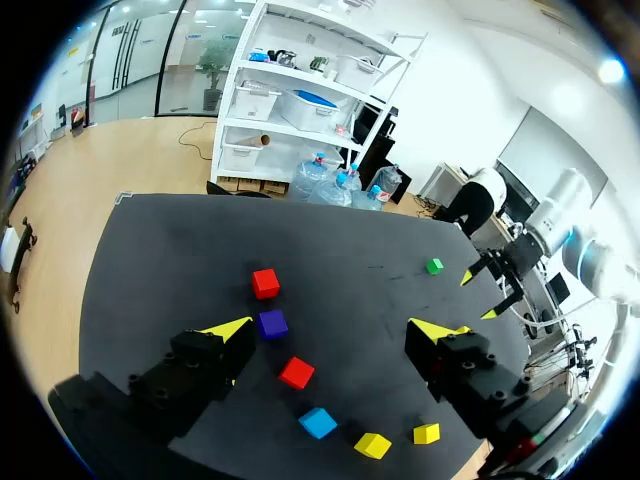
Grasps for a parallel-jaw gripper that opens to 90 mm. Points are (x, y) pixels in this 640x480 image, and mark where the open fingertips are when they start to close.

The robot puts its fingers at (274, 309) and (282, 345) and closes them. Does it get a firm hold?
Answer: Yes

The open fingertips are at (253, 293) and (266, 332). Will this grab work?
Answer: No

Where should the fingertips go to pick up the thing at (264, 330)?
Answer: [[251, 331], [288, 323]]

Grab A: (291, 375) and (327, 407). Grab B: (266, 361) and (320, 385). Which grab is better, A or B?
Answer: B

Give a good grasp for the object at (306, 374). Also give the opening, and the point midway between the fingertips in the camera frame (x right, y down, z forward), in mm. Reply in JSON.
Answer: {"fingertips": [[275, 363], [311, 384]], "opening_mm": 53, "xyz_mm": [-45, 162, 224]}

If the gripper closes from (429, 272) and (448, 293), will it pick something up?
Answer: No

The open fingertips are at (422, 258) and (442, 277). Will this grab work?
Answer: Yes

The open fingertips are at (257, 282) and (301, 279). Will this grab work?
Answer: No

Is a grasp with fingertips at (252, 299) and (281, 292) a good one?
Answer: Yes

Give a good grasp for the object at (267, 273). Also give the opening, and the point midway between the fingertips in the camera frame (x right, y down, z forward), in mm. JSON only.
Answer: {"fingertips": [[243, 292], [282, 282]], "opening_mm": 62, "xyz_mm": [-95, 62, 290]}

